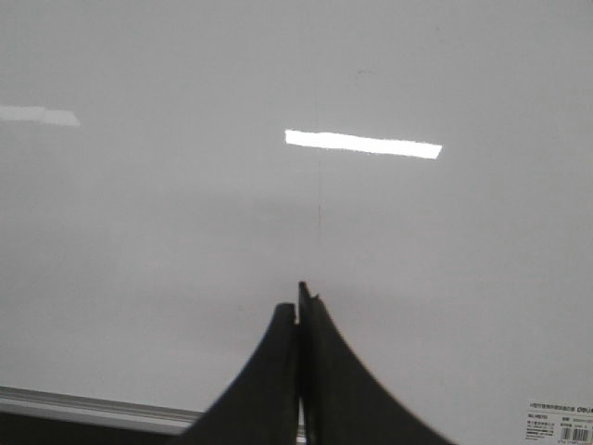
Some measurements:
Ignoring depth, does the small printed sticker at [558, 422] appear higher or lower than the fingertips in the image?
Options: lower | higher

lower

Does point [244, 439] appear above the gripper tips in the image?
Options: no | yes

no

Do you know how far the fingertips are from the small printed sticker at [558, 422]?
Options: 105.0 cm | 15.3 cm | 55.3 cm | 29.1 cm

29.1 cm

